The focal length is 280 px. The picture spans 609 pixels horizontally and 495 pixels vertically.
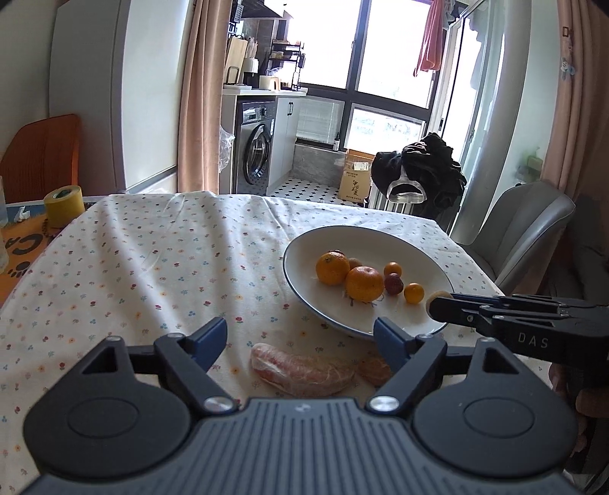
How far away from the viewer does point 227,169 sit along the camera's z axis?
161.4cm

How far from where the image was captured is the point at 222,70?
3.445 ft

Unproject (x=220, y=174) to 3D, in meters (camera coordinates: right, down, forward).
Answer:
(-0.473, -0.466, 1.572)

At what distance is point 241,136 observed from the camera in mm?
1597

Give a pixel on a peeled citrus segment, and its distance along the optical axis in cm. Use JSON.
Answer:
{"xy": [300, 373], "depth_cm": 21.5}

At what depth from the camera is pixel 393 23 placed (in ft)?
6.225

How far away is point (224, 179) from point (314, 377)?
157.1cm

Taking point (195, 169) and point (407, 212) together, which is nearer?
point (195, 169)

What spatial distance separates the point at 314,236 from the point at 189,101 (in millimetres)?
1025

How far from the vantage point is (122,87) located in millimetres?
666

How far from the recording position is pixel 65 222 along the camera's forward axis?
36.3 cm

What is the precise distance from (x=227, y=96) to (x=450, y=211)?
1327 mm

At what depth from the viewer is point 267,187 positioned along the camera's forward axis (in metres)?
2.333

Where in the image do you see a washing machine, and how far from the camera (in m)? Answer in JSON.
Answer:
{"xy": [255, 146], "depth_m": 1.820}

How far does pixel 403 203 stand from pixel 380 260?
1.003 metres

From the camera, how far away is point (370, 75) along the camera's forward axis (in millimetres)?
2279

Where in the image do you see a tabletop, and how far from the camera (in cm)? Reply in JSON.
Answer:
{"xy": [152, 266], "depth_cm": 32.2}

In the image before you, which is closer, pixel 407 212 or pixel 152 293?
pixel 152 293

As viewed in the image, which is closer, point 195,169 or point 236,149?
point 195,169

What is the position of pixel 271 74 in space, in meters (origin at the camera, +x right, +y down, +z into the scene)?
(-0.291, -1.787, 2.402)
